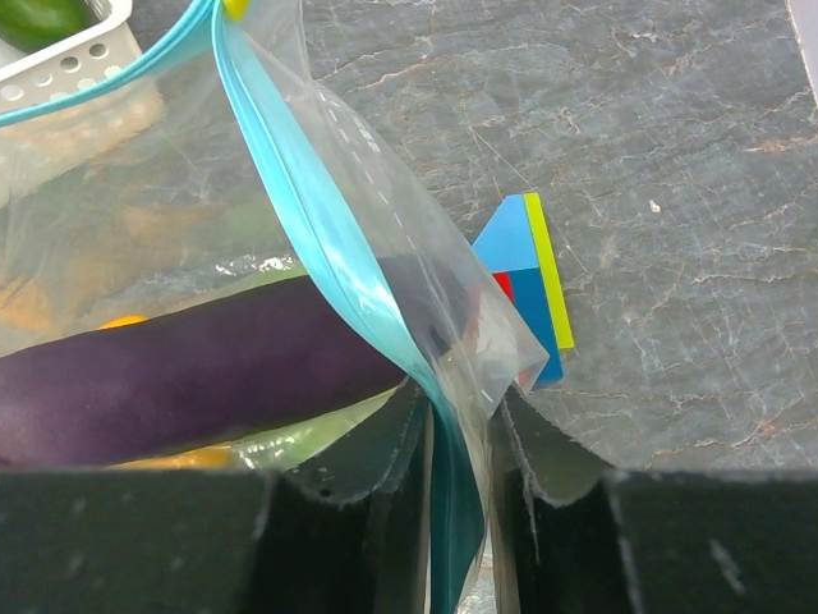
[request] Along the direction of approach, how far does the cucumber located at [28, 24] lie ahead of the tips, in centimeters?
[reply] around 23.4 cm
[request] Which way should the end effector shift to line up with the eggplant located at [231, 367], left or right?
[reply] left
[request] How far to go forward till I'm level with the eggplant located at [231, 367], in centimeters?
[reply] around 2.1 cm
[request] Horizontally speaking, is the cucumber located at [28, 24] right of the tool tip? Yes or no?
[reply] no
